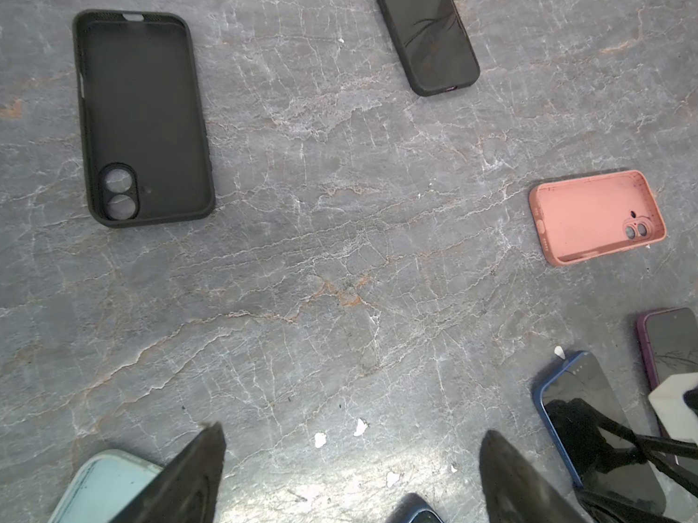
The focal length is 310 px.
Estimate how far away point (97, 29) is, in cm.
22.4
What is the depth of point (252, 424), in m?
0.209
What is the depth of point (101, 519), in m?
0.181
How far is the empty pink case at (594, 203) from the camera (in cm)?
29.1
